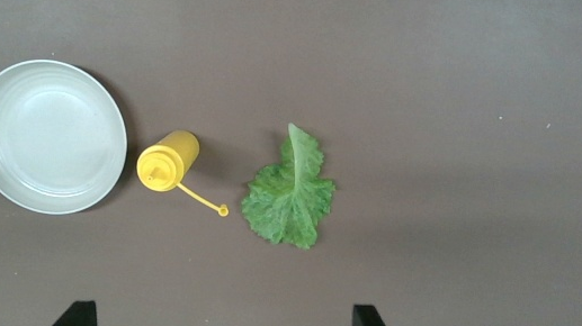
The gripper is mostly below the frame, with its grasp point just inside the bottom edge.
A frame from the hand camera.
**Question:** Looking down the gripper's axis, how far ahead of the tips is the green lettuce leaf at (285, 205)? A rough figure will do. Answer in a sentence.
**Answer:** Ignoring sideways offset, the green lettuce leaf at (285, 205) is ahead of the fingertips along the approach axis by 40 cm.

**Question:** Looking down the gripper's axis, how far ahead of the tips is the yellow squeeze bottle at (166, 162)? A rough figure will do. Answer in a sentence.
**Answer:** Ignoring sideways offset, the yellow squeeze bottle at (166, 162) is ahead of the fingertips along the approach axis by 26 cm.

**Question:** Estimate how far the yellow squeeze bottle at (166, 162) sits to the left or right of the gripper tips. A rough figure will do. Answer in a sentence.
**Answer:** Lining my fingers up with the yellow squeeze bottle at (166, 162) takes a sideways move of 7 cm to the left.

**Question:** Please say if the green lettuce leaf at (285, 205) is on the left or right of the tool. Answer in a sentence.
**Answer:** The side of the gripper that the green lettuce leaf at (285, 205) is on is the right.

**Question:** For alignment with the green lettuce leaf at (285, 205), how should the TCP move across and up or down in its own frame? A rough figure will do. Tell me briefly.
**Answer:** Move 5 cm to the right and 5 cm down.

